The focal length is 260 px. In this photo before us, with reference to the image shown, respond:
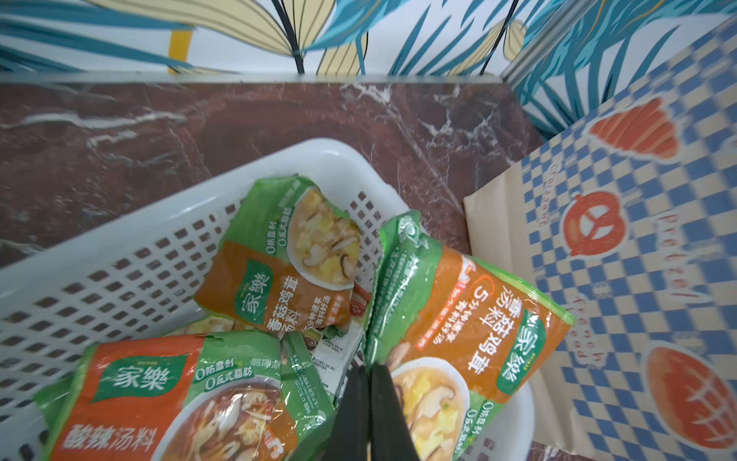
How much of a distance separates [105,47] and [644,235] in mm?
502

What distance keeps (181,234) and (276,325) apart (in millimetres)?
94

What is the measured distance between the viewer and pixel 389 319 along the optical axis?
0.306 feet

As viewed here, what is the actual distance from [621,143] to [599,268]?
9.4 centimetres

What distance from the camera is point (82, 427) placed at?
0.152 metres

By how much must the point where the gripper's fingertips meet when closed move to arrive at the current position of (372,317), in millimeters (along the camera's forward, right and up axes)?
(-2, 1, 21)

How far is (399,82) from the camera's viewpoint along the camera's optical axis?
0.449m

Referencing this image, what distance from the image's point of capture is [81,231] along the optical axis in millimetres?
213

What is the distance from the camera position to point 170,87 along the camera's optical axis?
0.940 ft

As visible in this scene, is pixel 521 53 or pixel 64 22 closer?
pixel 64 22

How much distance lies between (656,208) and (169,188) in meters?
0.396

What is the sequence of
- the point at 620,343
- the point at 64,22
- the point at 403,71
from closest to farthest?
the point at 620,343 < the point at 64,22 < the point at 403,71

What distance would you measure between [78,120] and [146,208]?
19.8 cm

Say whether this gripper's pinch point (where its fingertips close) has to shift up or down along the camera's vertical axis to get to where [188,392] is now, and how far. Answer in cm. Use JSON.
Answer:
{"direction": "down", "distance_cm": 5.5}

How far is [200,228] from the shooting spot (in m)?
0.169

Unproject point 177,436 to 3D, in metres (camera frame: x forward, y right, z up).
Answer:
(0.166, -0.123, -0.125)

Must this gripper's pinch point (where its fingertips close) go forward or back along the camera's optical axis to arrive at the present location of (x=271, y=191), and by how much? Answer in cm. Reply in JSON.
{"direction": "forward", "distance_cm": 8.5}

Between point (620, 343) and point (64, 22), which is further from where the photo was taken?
point (64, 22)

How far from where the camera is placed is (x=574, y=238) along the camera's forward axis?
223 millimetres

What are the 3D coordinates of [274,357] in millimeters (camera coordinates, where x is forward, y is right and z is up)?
(206, -74, -95)

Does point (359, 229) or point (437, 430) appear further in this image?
point (359, 229)

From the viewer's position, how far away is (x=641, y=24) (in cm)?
45.5

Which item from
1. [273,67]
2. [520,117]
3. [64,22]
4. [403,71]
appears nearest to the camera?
[64,22]

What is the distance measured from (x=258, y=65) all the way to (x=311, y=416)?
1.287ft

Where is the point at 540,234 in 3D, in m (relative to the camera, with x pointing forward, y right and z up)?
(0.256, 0.171, -0.004)

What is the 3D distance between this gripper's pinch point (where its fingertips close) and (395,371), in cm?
1.1

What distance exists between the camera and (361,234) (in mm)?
229
